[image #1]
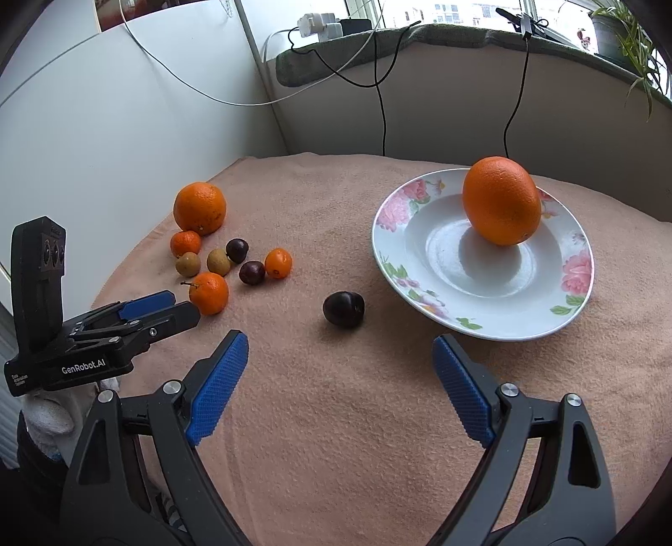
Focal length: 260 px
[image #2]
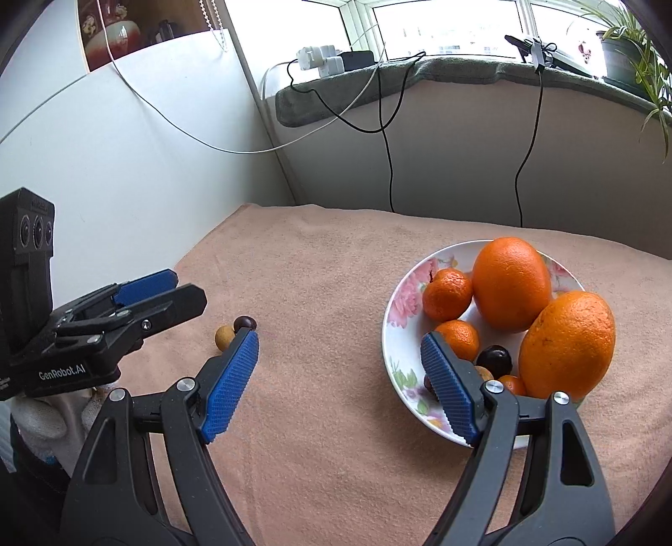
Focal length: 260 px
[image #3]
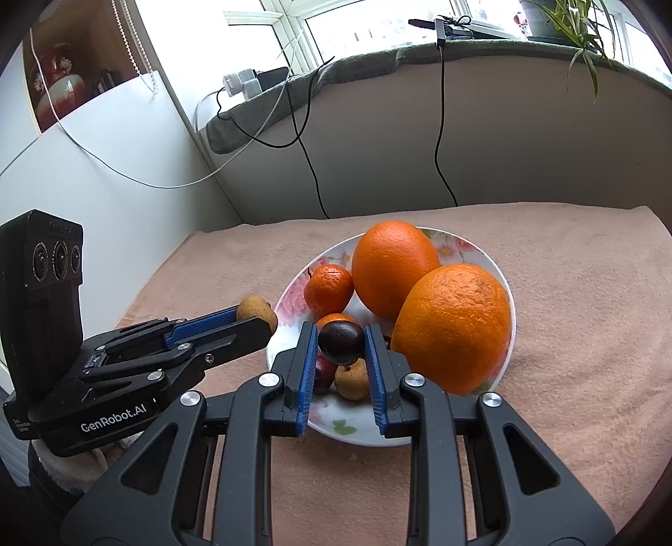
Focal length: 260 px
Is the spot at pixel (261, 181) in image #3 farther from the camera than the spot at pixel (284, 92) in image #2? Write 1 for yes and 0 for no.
1
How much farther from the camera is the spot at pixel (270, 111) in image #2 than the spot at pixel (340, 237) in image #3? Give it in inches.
6.5 inches
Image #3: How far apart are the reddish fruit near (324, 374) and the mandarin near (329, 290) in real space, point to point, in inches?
~2.4 inches
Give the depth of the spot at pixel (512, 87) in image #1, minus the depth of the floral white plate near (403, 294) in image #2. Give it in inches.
2.2 inches
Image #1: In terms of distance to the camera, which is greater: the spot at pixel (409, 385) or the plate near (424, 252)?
The plate near (424, 252)
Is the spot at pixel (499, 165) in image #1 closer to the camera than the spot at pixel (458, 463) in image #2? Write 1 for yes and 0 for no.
0
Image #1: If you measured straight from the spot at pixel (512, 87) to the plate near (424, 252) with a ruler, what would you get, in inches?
~13.4 inches
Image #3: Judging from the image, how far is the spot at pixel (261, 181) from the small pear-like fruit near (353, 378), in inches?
~18.8 inches
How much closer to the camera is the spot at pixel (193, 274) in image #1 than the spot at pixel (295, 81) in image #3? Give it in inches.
3.5 inches
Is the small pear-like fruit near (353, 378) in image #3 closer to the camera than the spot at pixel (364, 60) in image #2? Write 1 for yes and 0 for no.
1
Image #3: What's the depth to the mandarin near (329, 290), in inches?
~7.3 inches
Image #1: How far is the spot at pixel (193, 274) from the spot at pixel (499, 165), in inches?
~12.2 inches
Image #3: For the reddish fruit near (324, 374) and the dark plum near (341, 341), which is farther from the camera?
The reddish fruit
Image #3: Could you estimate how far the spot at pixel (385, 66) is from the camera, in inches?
~11.3 inches
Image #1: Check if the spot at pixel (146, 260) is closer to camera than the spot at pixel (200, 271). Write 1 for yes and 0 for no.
0
